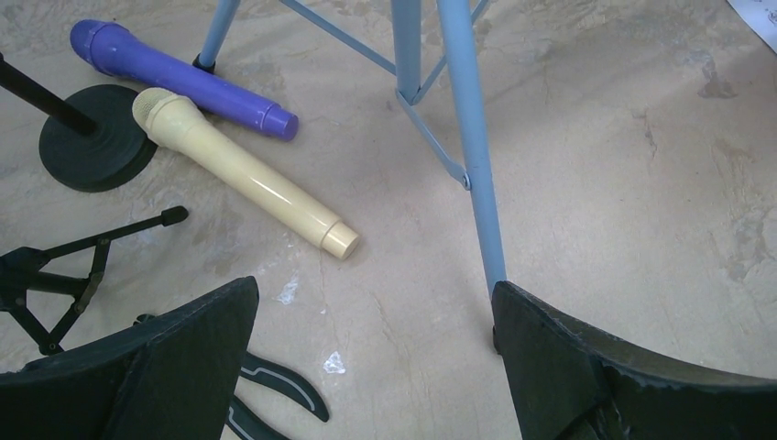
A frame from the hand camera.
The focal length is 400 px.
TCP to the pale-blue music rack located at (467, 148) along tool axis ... 0.082 m
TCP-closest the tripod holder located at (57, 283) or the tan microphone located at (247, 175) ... The tan microphone
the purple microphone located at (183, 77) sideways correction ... Left: 0.186 m
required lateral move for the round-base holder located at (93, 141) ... Left
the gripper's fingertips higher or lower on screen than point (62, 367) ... Higher
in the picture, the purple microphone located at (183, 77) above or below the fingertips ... Above
